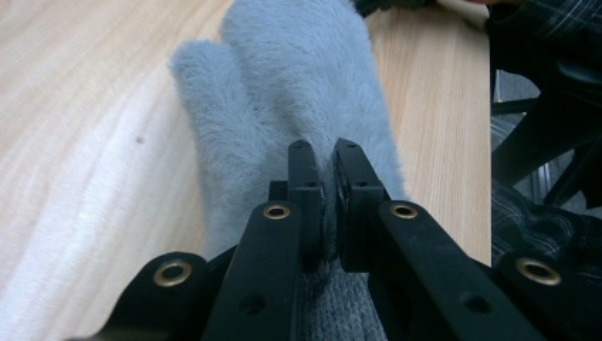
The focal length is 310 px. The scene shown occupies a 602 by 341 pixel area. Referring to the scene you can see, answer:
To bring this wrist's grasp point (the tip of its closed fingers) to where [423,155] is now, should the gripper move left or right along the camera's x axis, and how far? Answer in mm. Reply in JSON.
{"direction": "right", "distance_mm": 82}

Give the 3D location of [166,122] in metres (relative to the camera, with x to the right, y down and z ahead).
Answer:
(-0.081, -0.029, 0.186)

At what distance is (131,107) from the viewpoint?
0.184 meters

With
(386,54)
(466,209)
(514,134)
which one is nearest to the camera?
(466,209)

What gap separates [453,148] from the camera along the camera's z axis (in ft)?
0.798

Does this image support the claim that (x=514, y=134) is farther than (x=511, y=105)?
No

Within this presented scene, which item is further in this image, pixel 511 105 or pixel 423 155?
pixel 511 105

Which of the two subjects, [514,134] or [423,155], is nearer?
[423,155]

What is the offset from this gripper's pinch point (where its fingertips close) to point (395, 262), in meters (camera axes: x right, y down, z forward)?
(0.010, 0.018, -0.046)

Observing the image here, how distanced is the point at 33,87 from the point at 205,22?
0.387 feet

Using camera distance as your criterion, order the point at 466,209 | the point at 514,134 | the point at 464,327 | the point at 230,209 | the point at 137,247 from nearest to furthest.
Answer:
the point at 464,327 < the point at 230,209 < the point at 137,247 < the point at 466,209 < the point at 514,134

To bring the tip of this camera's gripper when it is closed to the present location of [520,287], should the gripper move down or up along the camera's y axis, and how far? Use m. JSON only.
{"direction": "down", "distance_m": 0.019}

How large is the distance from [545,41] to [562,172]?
119.7cm

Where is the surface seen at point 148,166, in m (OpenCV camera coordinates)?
(-0.085, -0.002, 0.170)

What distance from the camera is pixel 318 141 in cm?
12.8

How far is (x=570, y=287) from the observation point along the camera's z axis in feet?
0.178

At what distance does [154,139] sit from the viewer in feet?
0.585

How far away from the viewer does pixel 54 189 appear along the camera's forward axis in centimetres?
15.2

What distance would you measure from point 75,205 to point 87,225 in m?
0.012

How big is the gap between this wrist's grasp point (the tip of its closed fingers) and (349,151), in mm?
12

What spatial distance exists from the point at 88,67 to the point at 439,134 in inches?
9.85

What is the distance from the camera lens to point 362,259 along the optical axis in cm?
8.8

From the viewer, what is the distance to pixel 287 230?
7.0 centimetres

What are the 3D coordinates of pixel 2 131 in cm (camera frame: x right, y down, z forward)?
(-15.4, -2.0, 15.8)

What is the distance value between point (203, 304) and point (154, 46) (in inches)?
8.03

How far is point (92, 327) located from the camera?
0.436 feet

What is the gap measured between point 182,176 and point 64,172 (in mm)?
57
